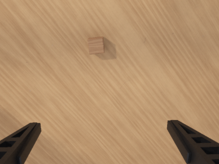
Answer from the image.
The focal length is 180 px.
what's the real distance the block at 96,45 to point 62,127
No need to be exact. Write numbers in words.

One hundred ninety-seven millimetres.

what's the real distance point 15,20 to point 53,61
No need to be exact. Write numbers in words.

Ninety-nine millimetres.

what's the real distance point 35,99 to point 46,91
No need to be exact. Write numbers in words.

Twenty-nine millimetres.

what's the real distance point 134,25 to point 1,115
No need to be exact. Write numbers in words.

Three hundred thirty millimetres.

